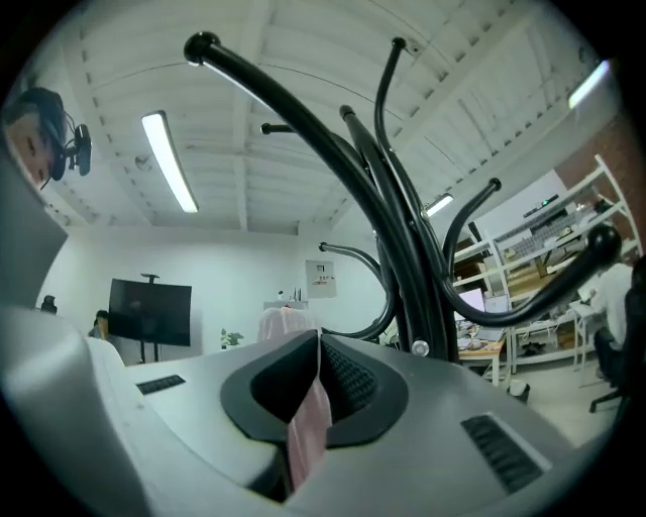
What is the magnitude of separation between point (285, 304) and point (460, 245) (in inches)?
154.92

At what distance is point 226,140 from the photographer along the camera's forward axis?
1107 millimetres

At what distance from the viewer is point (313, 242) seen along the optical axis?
243.0 cm

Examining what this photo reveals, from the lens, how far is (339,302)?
222.6 cm

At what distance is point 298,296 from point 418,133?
229.1 cm

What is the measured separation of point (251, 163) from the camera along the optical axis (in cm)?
142.0

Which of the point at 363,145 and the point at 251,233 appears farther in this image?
the point at 251,233

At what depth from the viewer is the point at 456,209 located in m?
2.166

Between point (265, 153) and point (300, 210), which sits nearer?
point (265, 153)

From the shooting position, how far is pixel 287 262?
7.691ft

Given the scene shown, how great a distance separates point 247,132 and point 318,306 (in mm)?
2177

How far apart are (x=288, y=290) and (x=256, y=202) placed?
1.346 m

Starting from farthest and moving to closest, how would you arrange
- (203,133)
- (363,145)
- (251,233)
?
(251,233) > (203,133) > (363,145)

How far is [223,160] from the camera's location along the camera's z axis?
129.3 cm

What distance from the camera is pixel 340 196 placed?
2.072 metres

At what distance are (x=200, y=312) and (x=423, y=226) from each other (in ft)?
7.915

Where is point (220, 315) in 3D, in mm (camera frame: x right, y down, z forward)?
(-1345, 775, 1747)

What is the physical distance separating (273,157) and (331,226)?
4.870 feet

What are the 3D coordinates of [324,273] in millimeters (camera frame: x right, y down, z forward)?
(44, 239, 2296)

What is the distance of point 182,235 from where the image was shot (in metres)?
1.846

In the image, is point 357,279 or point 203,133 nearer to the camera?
point 203,133

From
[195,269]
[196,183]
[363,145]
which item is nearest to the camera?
[363,145]

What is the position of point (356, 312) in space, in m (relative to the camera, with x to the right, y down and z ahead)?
(0.552, 0.866, 2.285)
